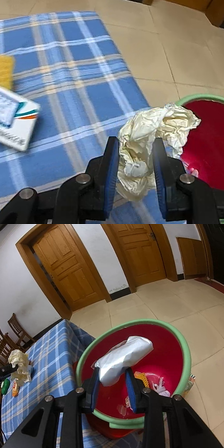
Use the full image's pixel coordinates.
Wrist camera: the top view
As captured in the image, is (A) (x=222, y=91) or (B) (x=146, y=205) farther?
(A) (x=222, y=91)

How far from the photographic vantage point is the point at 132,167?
0.119m

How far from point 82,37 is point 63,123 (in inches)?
6.37

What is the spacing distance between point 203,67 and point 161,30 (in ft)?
1.503

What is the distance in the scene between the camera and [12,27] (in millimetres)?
280

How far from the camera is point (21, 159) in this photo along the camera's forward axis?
7.26 inches

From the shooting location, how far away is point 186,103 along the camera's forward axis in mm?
323

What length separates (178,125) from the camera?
12.3 cm

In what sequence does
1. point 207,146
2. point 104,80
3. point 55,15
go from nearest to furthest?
point 104,80
point 55,15
point 207,146

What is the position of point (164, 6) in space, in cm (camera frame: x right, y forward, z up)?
(51.9, 168.2, 107.9)

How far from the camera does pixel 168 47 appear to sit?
1294mm

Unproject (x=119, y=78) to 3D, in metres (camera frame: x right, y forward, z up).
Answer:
(0.010, 0.271, 0.048)

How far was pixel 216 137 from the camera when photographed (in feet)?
1.337

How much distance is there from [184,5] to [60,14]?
6.704 ft

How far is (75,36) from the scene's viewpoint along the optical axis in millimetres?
300

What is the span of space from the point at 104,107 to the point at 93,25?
178 mm

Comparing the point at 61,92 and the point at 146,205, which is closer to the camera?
the point at 146,205

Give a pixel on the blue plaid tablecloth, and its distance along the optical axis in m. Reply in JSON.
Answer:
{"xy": [65, 63], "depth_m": 0.264}
